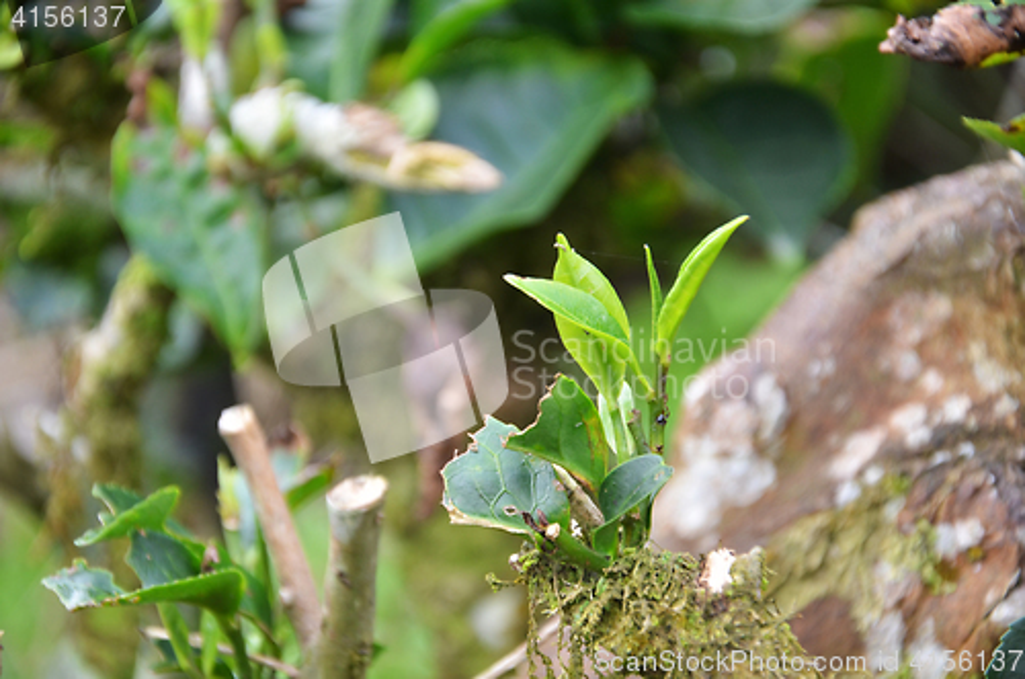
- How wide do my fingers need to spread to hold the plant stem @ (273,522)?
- 0.010 m.
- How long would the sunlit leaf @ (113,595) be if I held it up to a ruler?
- 0.056 m.
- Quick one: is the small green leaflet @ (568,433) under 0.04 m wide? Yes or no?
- Yes.
